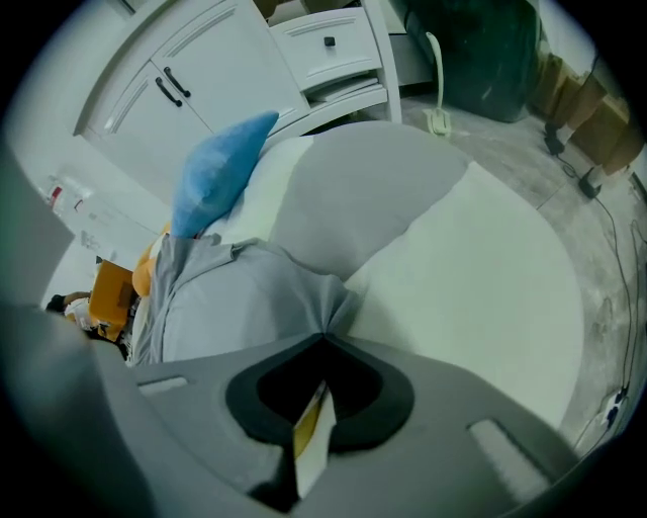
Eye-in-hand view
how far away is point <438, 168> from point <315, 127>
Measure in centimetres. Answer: 46.9 centimetres
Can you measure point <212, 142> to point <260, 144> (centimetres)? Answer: 9.3 centimetres
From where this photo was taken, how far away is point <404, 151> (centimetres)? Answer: 14.4 centimetres
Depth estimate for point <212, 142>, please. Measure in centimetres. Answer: 20.4 centimetres
